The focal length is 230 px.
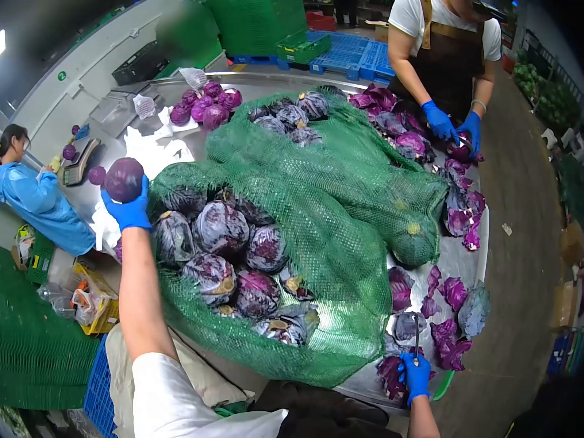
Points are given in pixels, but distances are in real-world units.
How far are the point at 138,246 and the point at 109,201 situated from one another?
0.468 ft

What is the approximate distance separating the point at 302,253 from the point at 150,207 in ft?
1.328

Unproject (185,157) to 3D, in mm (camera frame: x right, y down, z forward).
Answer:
(-441, -261, 843)

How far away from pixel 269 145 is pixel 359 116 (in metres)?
0.392

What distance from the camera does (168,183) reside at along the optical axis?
489 mm

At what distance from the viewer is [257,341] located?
1.265ft

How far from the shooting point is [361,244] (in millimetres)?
484

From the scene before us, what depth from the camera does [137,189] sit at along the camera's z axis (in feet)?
1.362

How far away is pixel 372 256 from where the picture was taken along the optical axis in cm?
48.2

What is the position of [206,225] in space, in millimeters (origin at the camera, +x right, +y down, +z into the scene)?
(-173, 14, 434)

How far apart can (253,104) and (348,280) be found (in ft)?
2.174

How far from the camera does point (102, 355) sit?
3.436 feet

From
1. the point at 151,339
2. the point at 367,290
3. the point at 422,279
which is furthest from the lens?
the point at 422,279

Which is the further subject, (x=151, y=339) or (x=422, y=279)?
(x=422, y=279)

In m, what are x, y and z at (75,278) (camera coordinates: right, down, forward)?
(-2.029, 0.598, 1.329)

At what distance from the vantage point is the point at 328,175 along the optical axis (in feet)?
1.830

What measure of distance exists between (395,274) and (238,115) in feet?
2.364

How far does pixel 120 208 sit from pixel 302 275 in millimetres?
411

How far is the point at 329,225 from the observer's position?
0.487 m

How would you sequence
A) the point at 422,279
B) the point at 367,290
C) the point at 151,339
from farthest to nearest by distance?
the point at 422,279 → the point at 367,290 → the point at 151,339

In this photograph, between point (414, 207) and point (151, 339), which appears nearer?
point (151, 339)

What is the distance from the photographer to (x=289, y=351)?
40.2 centimetres

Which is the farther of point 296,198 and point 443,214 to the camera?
point 443,214
